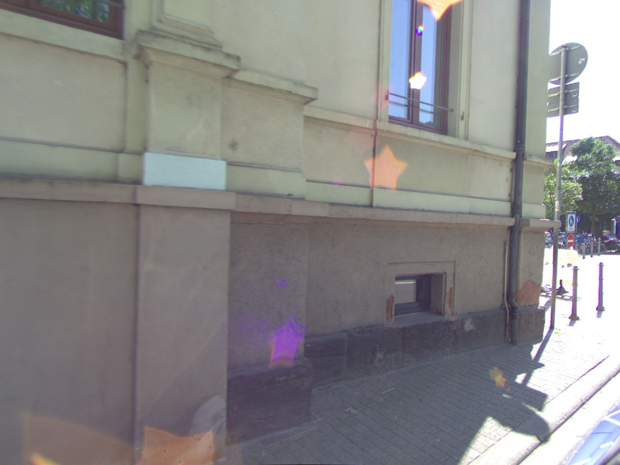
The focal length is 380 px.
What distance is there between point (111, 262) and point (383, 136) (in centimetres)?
269

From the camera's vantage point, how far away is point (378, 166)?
378cm

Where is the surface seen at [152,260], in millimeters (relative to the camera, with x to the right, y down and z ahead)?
(-865, 150, 2120)

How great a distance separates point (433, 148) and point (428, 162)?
14 cm

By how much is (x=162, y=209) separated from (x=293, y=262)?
1.36m

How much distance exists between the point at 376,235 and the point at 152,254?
7.30 feet

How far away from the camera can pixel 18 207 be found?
1811 mm

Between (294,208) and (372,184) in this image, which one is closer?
(294,208)

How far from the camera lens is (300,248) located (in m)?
3.31

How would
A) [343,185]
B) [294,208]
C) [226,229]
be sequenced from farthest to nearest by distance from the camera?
[343,185], [294,208], [226,229]

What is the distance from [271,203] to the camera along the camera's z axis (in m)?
2.56

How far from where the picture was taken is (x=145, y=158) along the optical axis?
2145 millimetres

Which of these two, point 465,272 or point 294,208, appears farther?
point 465,272

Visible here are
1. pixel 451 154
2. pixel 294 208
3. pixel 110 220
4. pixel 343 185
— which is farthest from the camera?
pixel 451 154

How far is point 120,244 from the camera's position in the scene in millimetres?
2057

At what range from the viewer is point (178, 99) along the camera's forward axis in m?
2.23

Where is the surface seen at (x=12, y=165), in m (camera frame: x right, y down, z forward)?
(-1.50, -0.32, 1.93)

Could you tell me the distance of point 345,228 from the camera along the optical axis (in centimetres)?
356

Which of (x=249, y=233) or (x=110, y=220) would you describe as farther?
(x=249, y=233)

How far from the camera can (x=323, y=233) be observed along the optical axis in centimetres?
343

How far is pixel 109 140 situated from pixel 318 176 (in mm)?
1766

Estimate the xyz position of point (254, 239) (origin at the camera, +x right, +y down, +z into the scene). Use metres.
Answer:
(-0.37, 0.05, 2.60)

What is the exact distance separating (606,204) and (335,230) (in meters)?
27.7
